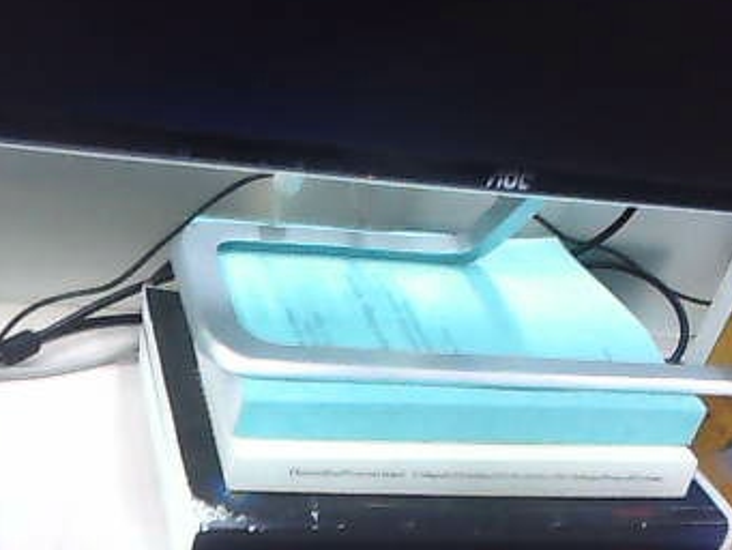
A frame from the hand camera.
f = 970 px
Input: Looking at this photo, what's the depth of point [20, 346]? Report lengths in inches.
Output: 21.8in
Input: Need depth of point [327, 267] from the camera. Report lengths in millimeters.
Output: 552mm
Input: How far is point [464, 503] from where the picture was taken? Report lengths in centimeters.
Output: 47.8cm
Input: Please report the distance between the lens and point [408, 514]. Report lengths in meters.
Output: 0.461m
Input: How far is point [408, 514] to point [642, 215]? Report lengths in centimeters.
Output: 36.1cm
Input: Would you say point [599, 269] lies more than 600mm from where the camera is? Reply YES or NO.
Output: YES
